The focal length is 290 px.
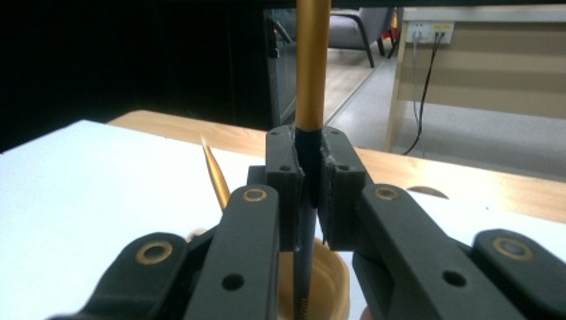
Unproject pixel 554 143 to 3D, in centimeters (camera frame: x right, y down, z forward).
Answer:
(154.3, -9.4, 163.5)

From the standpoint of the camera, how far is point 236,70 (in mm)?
1341

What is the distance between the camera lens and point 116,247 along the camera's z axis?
0.253m

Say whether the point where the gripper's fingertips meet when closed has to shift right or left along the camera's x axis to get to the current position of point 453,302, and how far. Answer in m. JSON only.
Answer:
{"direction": "right", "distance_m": 0.018}

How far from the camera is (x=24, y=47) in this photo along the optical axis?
937 mm

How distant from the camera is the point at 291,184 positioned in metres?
0.084

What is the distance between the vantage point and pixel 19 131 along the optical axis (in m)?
0.961

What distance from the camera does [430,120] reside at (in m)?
1.982

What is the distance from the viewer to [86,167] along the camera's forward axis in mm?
370

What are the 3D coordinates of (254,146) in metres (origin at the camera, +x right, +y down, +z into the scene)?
(-0.041, -0.020, 0.428)

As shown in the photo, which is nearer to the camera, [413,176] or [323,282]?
[323,282]

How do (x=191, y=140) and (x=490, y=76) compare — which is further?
(x=490, y=76)

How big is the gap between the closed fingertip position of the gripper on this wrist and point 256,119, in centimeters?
147.2

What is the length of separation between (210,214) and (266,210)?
0.227 metres

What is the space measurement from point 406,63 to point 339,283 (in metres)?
1.385

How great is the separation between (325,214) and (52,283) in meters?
0.249

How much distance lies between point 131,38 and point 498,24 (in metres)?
1.480

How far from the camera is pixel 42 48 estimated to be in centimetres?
98.1

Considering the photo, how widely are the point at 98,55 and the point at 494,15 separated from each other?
5.079ft

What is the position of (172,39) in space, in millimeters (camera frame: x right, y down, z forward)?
(-489, -538, 1288)

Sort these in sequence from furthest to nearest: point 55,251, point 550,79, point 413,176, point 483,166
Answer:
point 483,166, point 550,79, point 413,176, point 55,251

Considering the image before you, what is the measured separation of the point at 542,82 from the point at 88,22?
5.780 feet

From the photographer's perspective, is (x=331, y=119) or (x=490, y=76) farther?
(x=331, y=119)

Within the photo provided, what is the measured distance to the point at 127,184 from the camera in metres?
0.332

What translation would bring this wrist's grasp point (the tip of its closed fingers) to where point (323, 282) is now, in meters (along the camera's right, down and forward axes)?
(0.013, 0.058, 0.040)

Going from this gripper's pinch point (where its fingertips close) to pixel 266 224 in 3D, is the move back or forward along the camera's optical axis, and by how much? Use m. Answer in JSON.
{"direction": "back", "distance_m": 0.048}

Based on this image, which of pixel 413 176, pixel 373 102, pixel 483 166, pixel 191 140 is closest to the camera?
pixel 413 176
